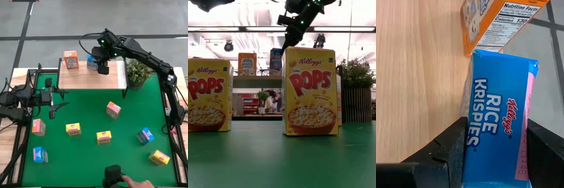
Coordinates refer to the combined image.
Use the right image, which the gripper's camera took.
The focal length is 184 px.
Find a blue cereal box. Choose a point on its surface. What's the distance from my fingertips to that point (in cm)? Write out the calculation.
Where the fingertips would meet: pixel (498, 127), depth ≈ 10.9 cm
Blue cereal box: pixel (498, 124), depth ≈ 9.0 cm
Ahead = object depth − fingertip depth = 9.0 − 10.9 = -1.9 cm
Right of the fingertips ≈ -0.2 cm
Down from the fingertips ≈ -0.5 cm
Straight-line distance = √(ahead² + right² + down²) = √((-1.9)² + (-0.2)² + (-0.5)²) = 2.0 cm
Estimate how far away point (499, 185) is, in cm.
8.8
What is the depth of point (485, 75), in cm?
9.4
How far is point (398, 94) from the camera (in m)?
0.201
